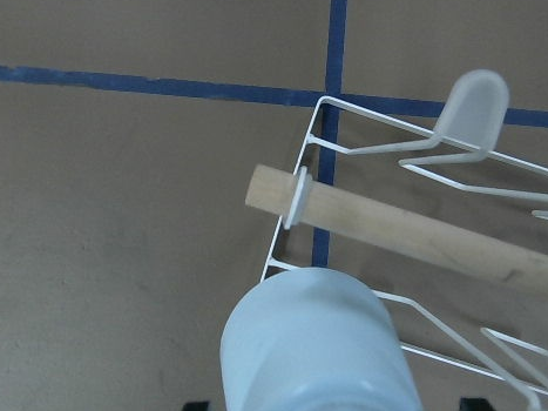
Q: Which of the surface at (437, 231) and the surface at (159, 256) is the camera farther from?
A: The surface at (159, 256) is the farther one.
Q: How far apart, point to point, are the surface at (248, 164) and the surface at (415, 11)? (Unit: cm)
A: Estimated: 14.0 cm.
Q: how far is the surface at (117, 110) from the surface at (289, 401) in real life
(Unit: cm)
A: Around 23.3 cm, point to point.
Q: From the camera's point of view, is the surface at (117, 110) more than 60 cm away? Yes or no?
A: no
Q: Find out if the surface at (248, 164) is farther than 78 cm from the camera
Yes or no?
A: no
